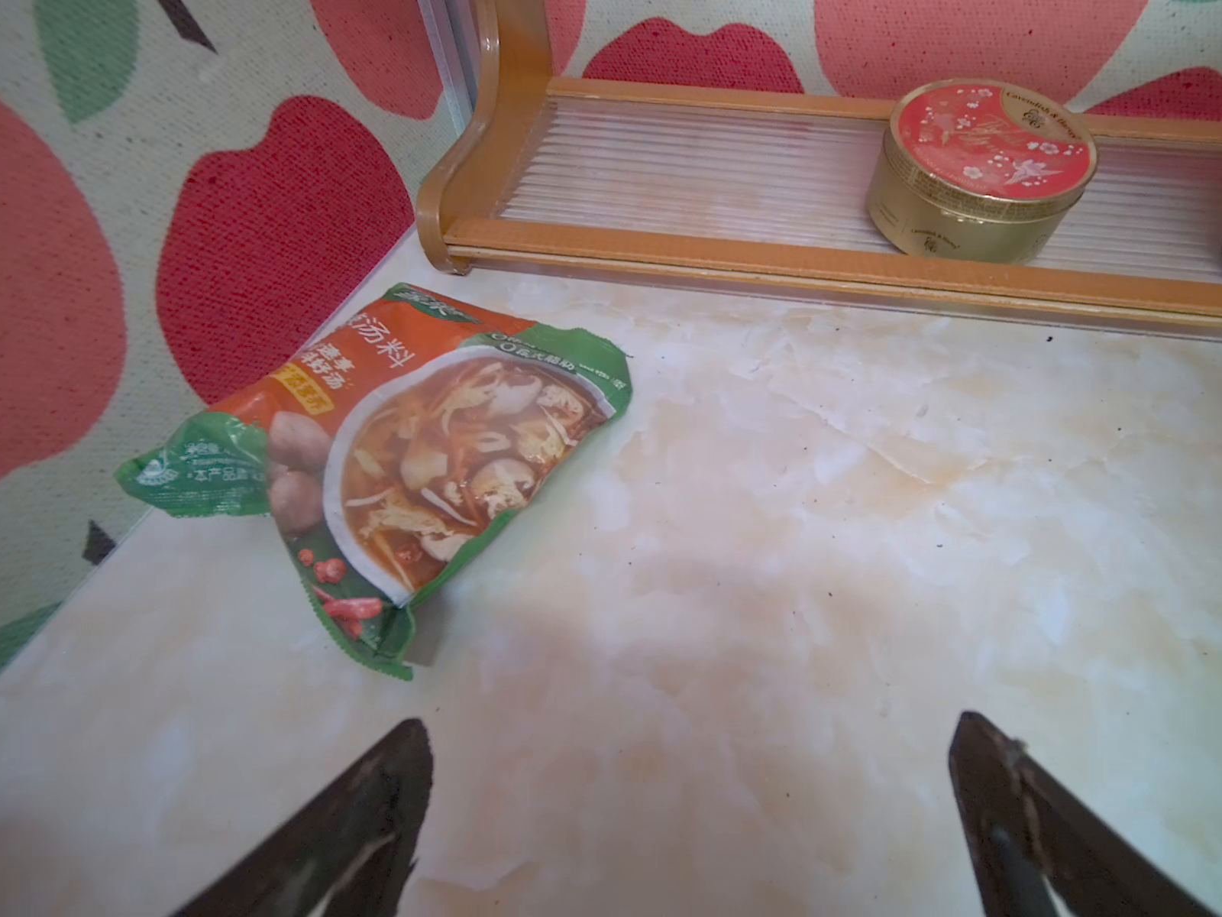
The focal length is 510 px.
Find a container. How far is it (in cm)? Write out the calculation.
Location: (990, 157)
Endpoints: (883, 146), (1074, 203)
Apparent span = sqrt((1074 - 883)^2 + (203 - 146)^2) = 199 px
Actual span ≈ 9.0 cm
Depth = focal length * actual span / apparent span = 510 * 9.0 / 199 = 23.1 cm
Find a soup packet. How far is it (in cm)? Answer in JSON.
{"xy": [399, 441], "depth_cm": 17.4}
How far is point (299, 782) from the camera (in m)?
0.135
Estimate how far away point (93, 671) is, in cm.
15.0
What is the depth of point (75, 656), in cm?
15.2
